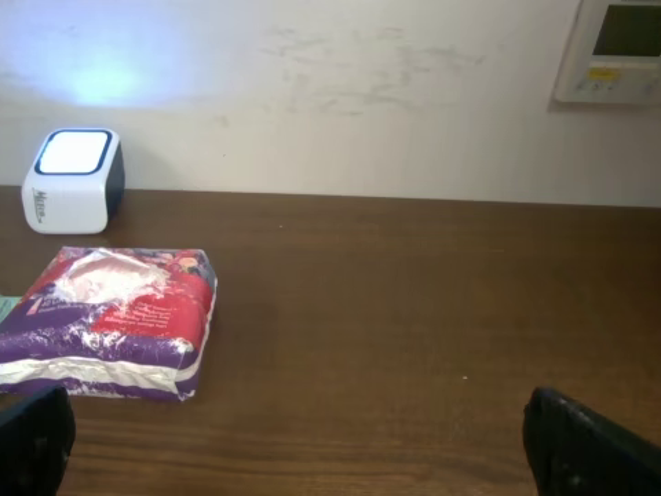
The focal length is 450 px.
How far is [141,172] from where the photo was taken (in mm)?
602

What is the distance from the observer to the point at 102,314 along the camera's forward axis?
27.9 cm

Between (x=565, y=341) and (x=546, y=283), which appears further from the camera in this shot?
(x=546, y=283)

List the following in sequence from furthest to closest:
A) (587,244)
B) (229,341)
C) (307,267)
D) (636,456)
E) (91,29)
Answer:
(587,244), (91,29), (307,267), (229,341), (636,456)

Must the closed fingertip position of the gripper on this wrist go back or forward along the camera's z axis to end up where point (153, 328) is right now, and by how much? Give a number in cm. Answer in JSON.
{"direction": "forward", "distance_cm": 18.3}

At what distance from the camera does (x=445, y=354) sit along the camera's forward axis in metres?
0.365

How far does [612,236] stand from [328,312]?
40.9 cm

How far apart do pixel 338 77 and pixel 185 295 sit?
371 mm

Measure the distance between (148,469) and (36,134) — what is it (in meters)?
0.508

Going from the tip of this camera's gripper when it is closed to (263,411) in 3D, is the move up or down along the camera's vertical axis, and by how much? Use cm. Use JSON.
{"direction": "down", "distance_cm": 7.6}

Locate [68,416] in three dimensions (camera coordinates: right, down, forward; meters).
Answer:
(-0.056, 0.036, 0.091)

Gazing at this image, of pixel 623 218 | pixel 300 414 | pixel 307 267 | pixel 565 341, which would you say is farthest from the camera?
pixel 623 218

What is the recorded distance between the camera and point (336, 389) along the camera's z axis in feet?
1.060

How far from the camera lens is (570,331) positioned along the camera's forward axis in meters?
0.409

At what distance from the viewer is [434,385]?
1.100 ft

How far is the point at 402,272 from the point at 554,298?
0.480 ft

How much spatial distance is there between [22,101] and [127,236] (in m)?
0.248

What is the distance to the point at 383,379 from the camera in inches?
13.22

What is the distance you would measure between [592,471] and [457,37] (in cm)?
56.6

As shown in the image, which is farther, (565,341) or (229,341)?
(565,341)

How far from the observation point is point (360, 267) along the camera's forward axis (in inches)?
18.56

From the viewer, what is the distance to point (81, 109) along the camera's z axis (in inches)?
21.81

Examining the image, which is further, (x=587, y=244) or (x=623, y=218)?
(x=623, y=218)

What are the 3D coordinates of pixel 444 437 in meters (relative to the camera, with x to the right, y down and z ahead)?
(0.073, 0.123, 0.296)

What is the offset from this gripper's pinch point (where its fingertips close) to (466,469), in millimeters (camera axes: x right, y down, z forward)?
(90, 100, 183)

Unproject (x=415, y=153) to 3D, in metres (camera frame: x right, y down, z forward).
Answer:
(0.113, -0.128, 0.619)

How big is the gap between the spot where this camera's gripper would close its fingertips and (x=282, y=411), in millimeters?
221
